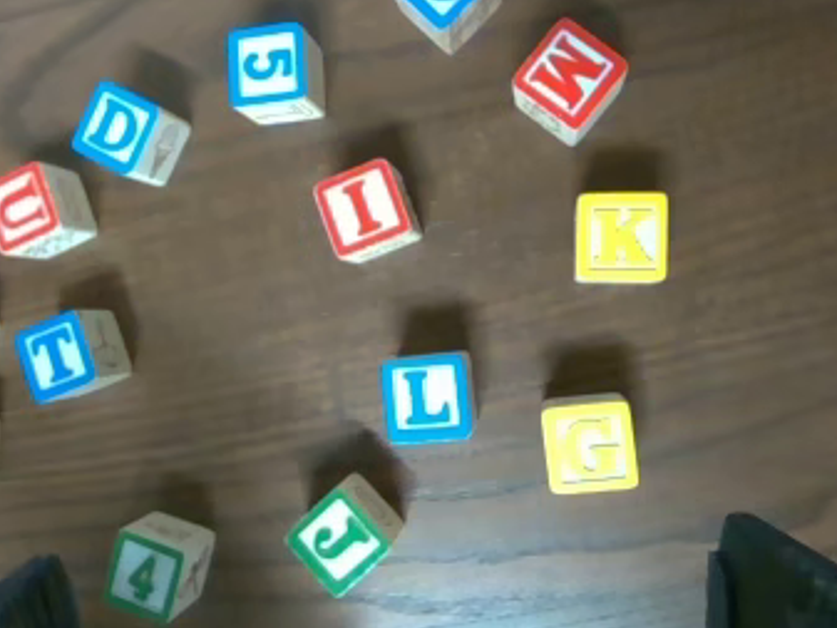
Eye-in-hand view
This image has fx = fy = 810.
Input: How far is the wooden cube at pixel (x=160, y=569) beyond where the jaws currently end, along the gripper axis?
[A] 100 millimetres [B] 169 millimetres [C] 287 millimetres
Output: [B]
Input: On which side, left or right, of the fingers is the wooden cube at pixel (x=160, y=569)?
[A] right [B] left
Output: [B]
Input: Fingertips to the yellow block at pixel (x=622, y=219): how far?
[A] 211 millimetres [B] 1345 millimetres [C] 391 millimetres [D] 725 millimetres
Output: [A]
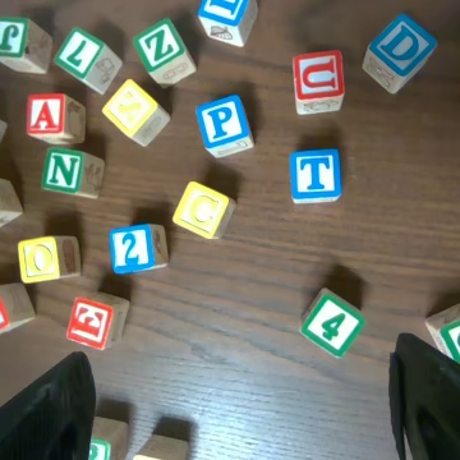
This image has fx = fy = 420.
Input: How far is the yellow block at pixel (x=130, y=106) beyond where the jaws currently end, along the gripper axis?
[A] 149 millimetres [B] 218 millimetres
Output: [B]
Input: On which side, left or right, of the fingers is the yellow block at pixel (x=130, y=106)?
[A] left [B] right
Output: [A]
